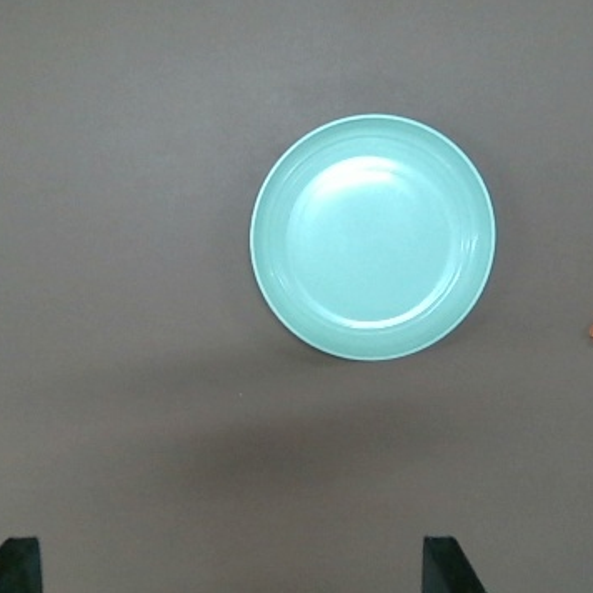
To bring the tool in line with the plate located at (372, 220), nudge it right.
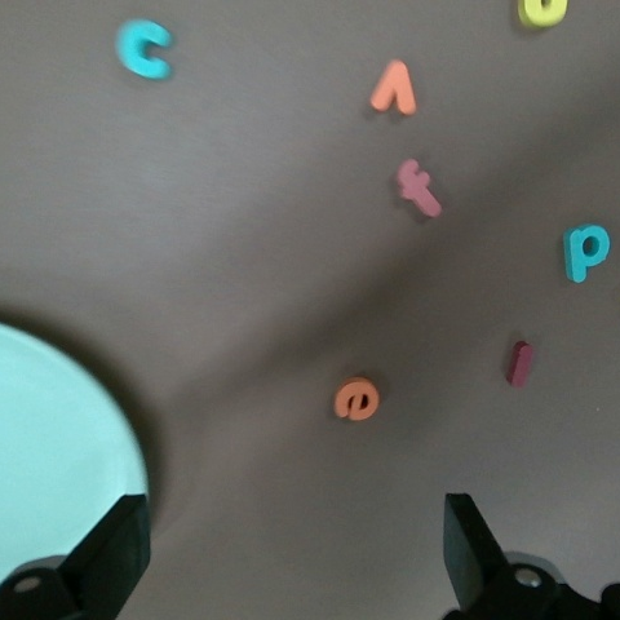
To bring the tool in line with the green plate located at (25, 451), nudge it left.
